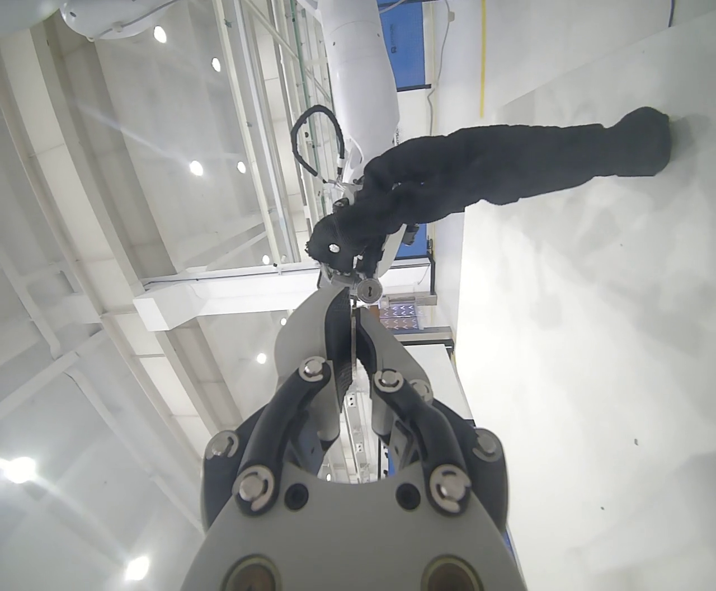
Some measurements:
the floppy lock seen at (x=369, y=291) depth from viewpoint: 186 mm
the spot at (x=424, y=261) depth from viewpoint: 4688 mm
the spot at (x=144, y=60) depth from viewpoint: 3259 mm
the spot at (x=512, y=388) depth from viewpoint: 391 mm
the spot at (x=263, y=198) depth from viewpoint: 4824 mm
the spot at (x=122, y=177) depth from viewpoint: 3675 mm
